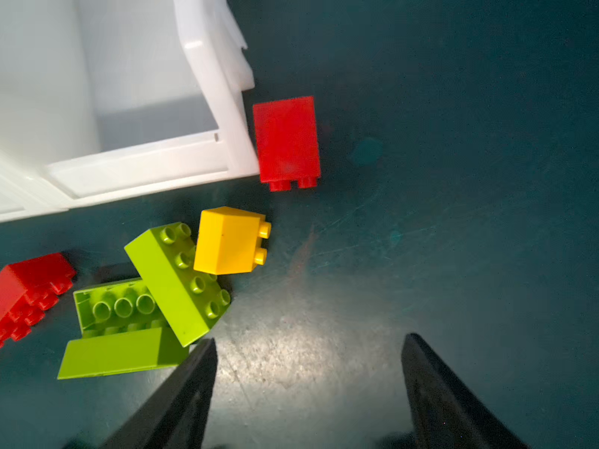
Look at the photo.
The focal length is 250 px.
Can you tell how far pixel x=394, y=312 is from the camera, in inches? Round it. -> 7 inches
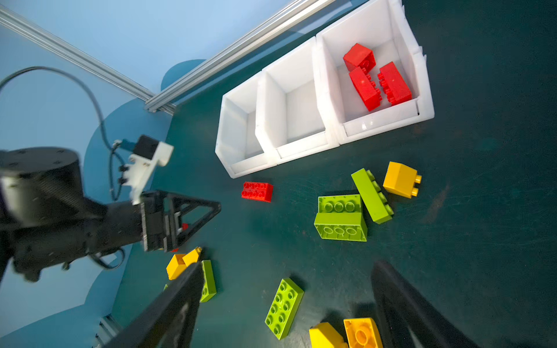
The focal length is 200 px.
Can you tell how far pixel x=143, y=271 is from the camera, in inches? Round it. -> 22 inches
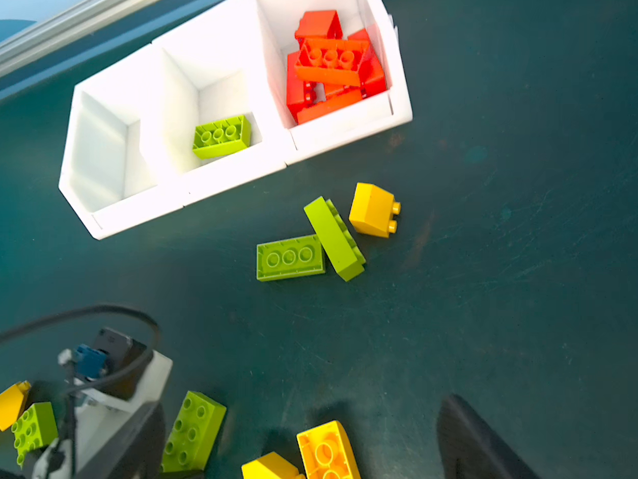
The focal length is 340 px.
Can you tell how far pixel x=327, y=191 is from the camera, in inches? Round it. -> 13 inches
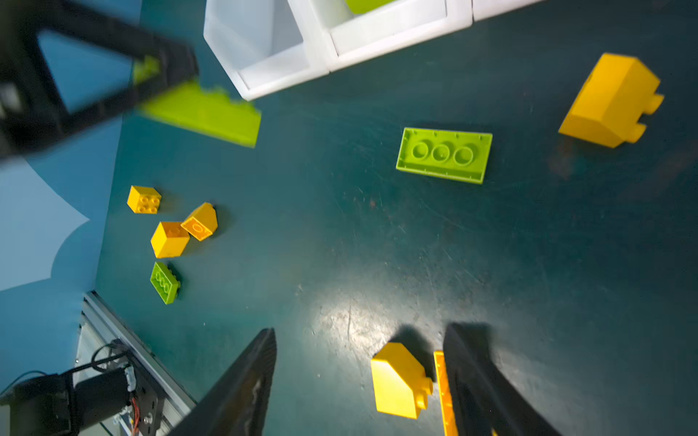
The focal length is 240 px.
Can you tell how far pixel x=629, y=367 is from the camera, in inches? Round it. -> 5 inches
